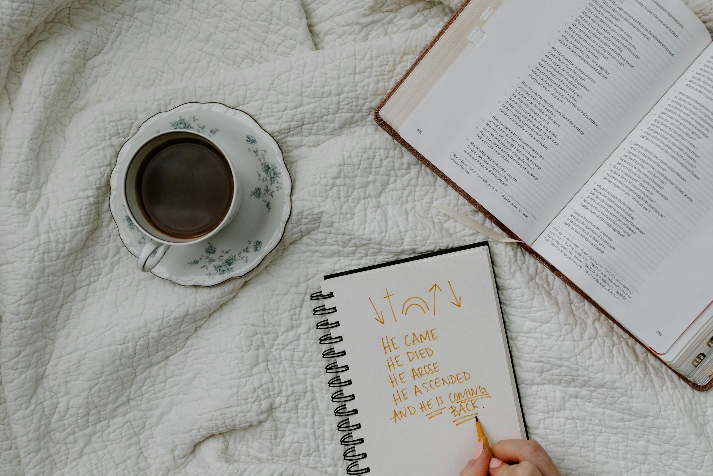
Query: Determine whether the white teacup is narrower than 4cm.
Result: No
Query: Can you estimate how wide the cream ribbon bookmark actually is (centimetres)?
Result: 0.7cm
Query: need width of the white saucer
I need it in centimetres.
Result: 15.0cm
